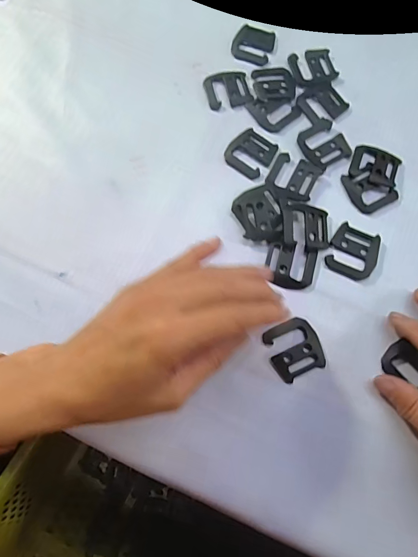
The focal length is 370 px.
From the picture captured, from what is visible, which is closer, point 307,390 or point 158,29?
point 307,390

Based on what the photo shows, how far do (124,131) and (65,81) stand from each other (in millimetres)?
74

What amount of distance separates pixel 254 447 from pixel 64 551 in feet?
0.907

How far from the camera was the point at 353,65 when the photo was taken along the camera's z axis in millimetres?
332

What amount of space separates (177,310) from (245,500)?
13.8 centimetres

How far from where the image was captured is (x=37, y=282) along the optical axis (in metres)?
0.274

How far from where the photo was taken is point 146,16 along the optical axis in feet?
1.128

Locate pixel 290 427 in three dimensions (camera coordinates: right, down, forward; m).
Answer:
(0.055, 0.100, 0.247)

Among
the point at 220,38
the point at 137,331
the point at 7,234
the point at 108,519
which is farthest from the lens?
the point at 108,519

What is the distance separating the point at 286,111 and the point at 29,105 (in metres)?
0.223

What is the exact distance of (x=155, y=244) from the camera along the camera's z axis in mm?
283

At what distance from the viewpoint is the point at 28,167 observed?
30.5cm

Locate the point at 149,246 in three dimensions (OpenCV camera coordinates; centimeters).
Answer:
(-4.6, -2.4, 28.1)

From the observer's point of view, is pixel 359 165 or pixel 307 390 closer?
pixel 307 390

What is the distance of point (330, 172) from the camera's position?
301mm

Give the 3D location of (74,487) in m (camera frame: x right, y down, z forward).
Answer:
(-0.146, 0.227, 0.399)

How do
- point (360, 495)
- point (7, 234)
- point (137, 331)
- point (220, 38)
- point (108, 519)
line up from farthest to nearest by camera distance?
point (108, 519) > point (220, 38) > point (7, 234) > point (360, 495) > point (137, 331)

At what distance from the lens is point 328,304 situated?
0.889ft

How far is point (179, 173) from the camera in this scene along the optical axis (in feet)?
0.996

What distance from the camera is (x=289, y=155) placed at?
302mm

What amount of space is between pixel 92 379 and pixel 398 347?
0.680ft

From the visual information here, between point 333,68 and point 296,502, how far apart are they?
0.348m

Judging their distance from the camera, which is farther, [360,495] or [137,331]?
[360,495]
